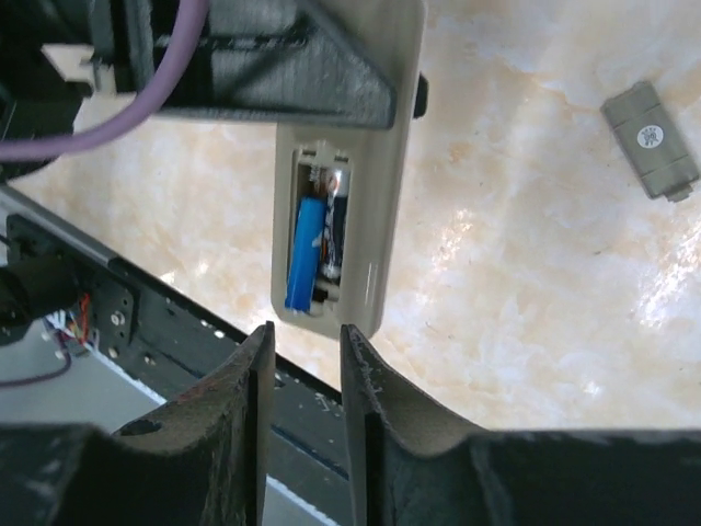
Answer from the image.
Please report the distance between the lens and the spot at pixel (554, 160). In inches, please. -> 10.7 in
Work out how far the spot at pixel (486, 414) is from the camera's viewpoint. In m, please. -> 0.336 m
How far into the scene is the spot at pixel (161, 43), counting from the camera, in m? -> 0.147 m
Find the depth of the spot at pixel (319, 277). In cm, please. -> 18.6 cm
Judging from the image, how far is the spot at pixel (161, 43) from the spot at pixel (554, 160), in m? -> 0.215 m
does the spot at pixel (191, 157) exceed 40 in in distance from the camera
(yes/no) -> no
